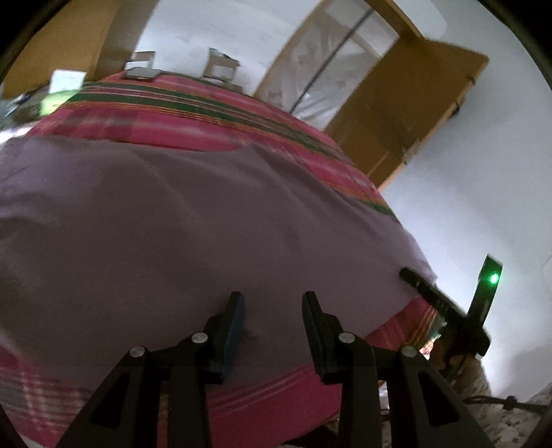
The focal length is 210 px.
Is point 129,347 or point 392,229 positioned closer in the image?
point 129,347

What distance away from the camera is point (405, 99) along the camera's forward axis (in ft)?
3.30

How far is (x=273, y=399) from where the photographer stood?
0.10m

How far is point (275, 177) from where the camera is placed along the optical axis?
23.0cm

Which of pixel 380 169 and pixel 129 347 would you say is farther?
pixel 380 169

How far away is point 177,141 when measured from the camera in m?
0.21

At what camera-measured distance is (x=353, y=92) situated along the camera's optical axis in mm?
1548

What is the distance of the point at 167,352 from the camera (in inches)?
2.77

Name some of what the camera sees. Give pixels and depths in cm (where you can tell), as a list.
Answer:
- green light (494, 278)
- patterned sleeve (479, 386)
- bed (193, 103): 31.0 cm

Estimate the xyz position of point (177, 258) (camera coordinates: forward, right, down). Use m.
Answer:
(0.119, -0.058, 0.011)

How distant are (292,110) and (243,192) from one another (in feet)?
6.27

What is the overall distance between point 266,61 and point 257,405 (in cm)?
163.8

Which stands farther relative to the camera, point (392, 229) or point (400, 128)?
point (400, 128)

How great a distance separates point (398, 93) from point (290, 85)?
2.989 feet

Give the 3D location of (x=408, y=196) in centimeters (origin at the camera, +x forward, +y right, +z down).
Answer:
(125.9, 95.0, -31.8)

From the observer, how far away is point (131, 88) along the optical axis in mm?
246

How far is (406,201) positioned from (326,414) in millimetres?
1528

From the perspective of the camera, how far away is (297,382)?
11.6cm
